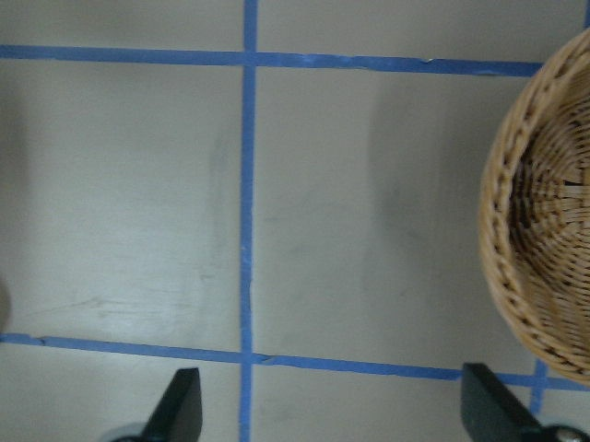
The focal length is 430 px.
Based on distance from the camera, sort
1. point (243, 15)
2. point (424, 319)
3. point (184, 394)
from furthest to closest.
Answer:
point (424, 319)
point (243, 15)
point (184, 394)

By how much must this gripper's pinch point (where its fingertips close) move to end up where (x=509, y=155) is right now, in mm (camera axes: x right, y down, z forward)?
(111, -96, 88)

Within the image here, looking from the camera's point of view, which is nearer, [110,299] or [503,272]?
[503,272]

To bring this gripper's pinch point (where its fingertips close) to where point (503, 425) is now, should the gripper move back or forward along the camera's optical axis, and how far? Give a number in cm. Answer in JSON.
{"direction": "back", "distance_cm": 4.5}

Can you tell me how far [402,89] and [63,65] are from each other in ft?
0.84

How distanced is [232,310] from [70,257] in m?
0.14

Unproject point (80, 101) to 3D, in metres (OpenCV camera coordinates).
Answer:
(-0.166, -0.092, 0.329)

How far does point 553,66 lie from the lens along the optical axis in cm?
23.8

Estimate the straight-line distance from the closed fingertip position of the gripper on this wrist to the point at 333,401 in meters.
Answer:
0.22

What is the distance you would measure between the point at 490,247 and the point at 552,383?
0.17 meters

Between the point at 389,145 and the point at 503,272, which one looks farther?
the point at 389,145

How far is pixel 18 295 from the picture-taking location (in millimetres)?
365

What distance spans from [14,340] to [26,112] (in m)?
0.20

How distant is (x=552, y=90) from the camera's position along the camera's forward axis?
23.8cm

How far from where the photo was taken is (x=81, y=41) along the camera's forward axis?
320 mm

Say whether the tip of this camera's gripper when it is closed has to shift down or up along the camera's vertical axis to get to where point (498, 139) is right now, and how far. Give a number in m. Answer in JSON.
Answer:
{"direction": "up", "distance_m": 0.105}

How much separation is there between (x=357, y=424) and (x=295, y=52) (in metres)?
0.30

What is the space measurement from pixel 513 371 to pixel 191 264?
10.76 inches

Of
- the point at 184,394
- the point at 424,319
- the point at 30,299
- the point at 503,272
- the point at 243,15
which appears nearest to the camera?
the point at 184,394

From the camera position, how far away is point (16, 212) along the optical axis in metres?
0.35

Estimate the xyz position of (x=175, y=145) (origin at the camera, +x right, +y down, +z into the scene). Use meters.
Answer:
(-0.093, -0.058, 0.329)

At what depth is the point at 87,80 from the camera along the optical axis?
1.067ft

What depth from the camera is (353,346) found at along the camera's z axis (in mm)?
350

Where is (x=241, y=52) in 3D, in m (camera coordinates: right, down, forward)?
(-0.041, -0.124, 0.313)

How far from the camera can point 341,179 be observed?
0.32 m

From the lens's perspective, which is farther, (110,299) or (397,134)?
(110,299)

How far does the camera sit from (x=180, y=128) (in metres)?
0.33
